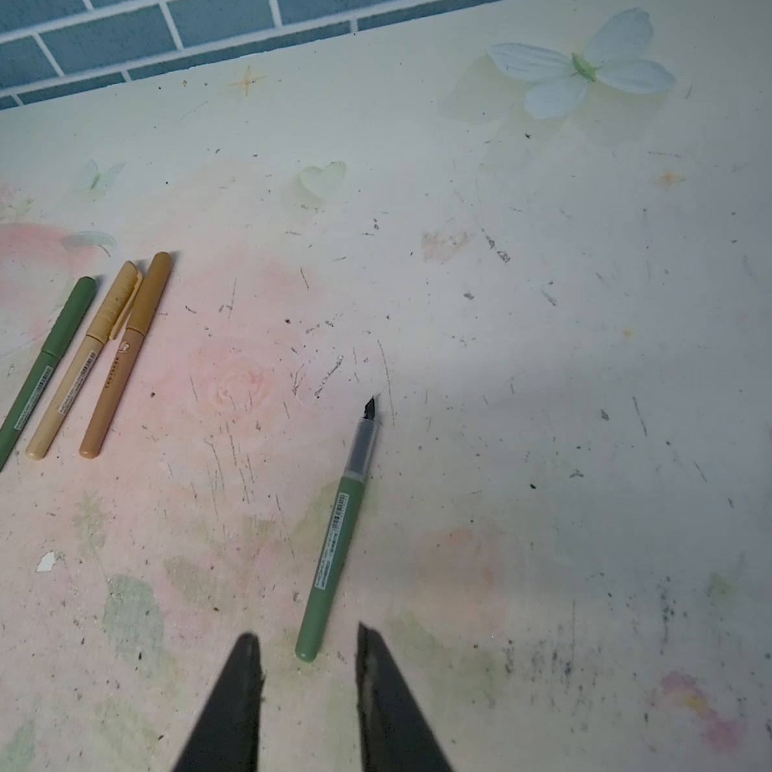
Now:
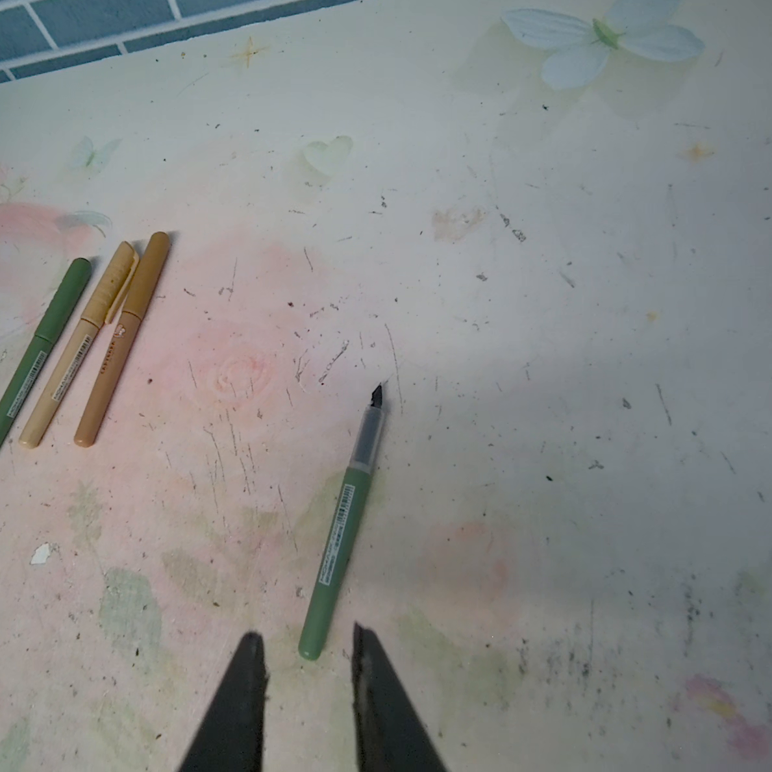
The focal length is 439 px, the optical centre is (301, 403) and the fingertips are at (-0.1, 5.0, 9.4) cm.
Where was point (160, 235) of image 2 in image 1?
[162, 255]
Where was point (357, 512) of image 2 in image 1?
[351, 519]
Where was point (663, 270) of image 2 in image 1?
[638, 289]
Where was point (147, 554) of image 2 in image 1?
[149, 561]
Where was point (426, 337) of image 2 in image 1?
[417, 353]
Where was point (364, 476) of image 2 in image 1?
[358, 485]
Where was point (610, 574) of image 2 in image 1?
[590, 577]
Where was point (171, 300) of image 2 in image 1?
[173, 317]
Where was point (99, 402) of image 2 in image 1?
[103, 415]
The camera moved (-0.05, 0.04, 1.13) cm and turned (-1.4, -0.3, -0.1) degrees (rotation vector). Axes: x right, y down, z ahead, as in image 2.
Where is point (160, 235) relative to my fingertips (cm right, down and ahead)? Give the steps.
Match in image 1: (162, 255)
Lens distortion: small
Corrected for the turn = (162, 255) rotated by (1.4, 0.3, 0.1) degrees = (164, 243)
Parallax in y = 243 - 235 = 8 px, too small to triangulate
Estimated depth ≈ 29.1 cm
Right of the camera ≈ -9.4 cm
Down from the camera ≈ -10.4 cm
From the fingertips = (right, down, depth) - fingertips = (-9.4, -10.4, 29.1) - (-0.1, 5.0, 9.4) = (-9.3, -15.4, 19.7) cm
Between the fingers? no
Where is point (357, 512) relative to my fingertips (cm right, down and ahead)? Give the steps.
Match in image 1: (351, 519)
Lens distortion: small
Corrected for the turn = (351, 519) rotated by (1.4, 0.3, 0.1) degrees = (353, 508)
Parallax in x = 353 - 357 = -4 px, too small to triangulate
Estimated depth ≈ 20.6 cm
Right of the camera ≈ 2.6 cm
Down from the camera ≈ 4.8 cm
From the fingertips = (right, down, depth) - fingertips = (2.6, 4.8, 20.6) - (-0.1, 5.0, 9.4) = (2.7, -0.2, 11.2) cm
Between the fingers? no
